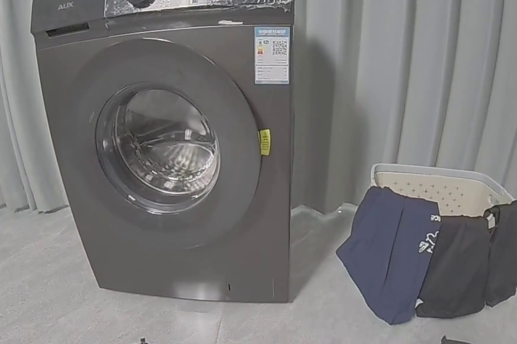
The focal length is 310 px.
Q: With a close-up lens at one fixed working distance, which of the washing machine at (165, 68) or the blue garment at (385, 255) would take less scanning to image completely?
A: the blue garment
Q: Would it be a mistake to say the washing machine at (165, 68) is bigger than the blue garment at (385, 255)?
A: no
